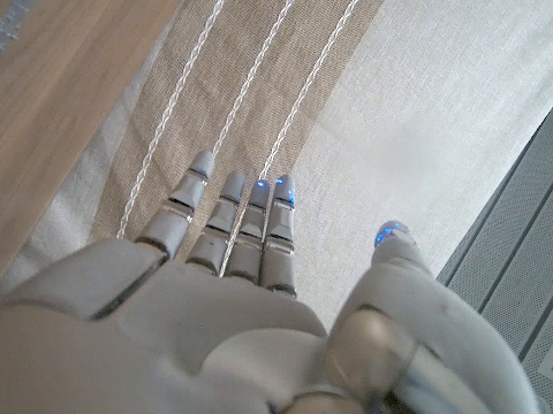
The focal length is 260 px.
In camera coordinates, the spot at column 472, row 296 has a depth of 1169 mm.
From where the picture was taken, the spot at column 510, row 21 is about 633 mm away.
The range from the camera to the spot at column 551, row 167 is 1260 mm.
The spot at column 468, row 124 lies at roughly 636 mm from the camera.
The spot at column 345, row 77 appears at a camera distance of 546 mm.
